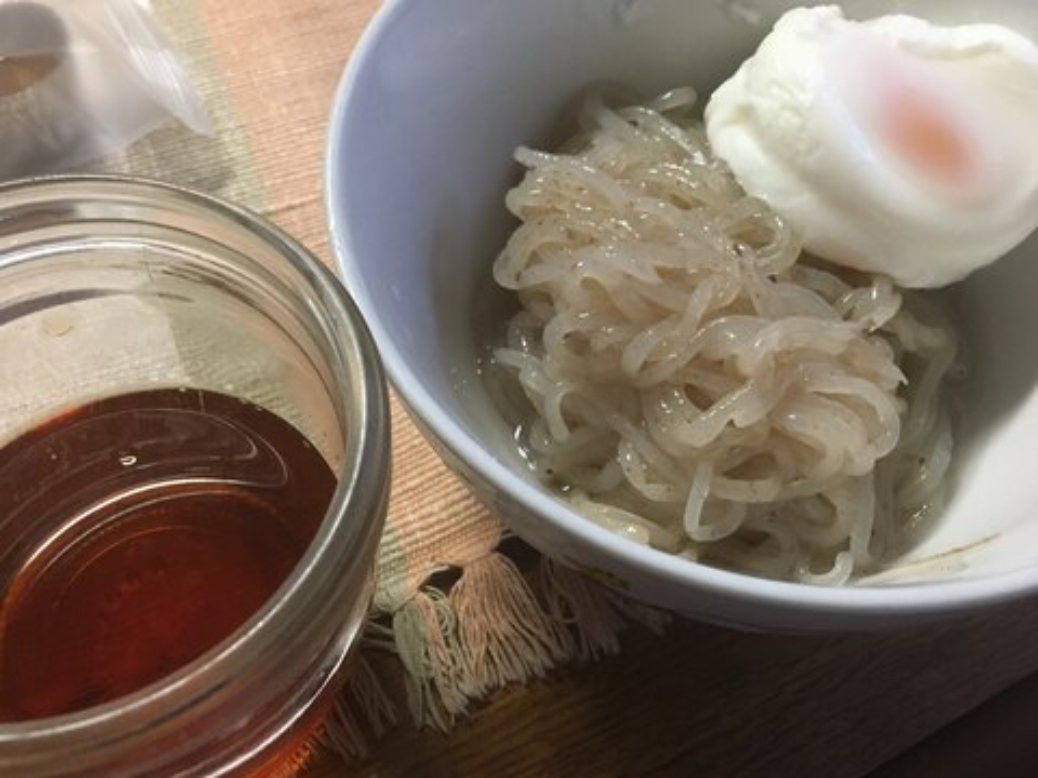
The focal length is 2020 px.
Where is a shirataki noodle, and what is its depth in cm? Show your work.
Pixel: (712, 361)
Edge pixels: (517, 158), (902, 543)
Size in the image = sqrt((902 - 517)^2 + (543 - 158)^2) = 544 px
Real size: about 9.0 cm
Depth = focal length * real size / size in the image = 2020 * 9.0 / 544 = 33.4 cm
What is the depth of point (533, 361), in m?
0.340
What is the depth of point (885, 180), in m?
0.335
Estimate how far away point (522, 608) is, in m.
0.323
